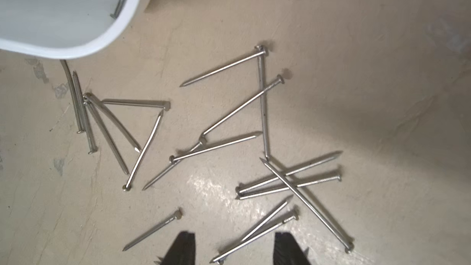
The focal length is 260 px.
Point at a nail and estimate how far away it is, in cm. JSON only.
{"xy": [262, 51], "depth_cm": 17.5}
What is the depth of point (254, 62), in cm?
18.0
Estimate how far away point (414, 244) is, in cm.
14.7
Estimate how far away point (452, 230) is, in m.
0.140
